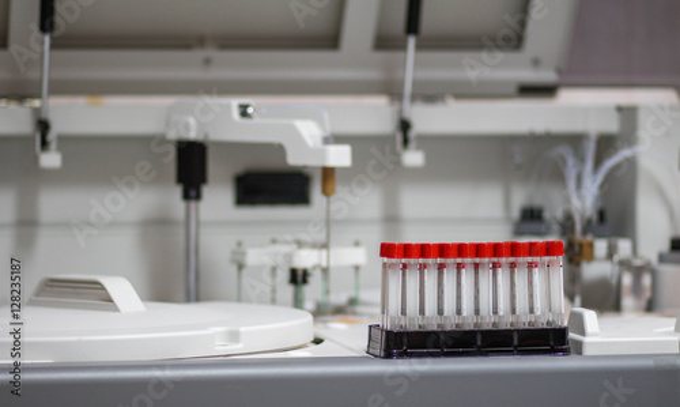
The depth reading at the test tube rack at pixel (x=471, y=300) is 1048 mm.
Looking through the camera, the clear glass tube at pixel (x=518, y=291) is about 1055 mm away.
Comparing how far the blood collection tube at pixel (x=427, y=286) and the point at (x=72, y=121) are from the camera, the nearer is the blood collection tube at pixel (x=427, y=286).
